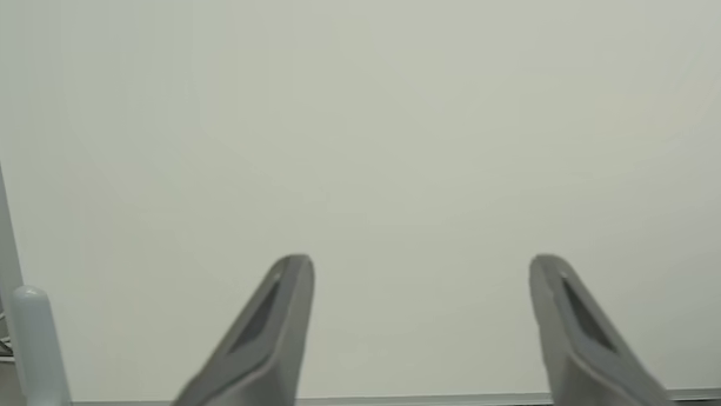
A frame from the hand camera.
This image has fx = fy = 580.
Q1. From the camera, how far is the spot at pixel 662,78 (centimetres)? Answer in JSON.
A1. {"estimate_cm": 62.2}

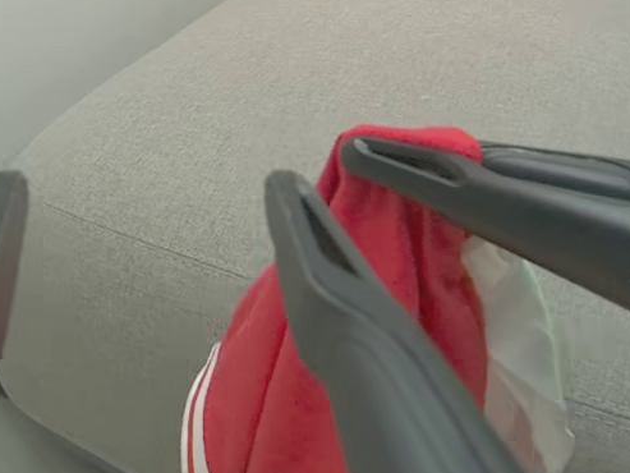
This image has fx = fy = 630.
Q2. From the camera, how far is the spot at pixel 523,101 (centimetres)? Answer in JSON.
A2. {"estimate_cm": 52.2}

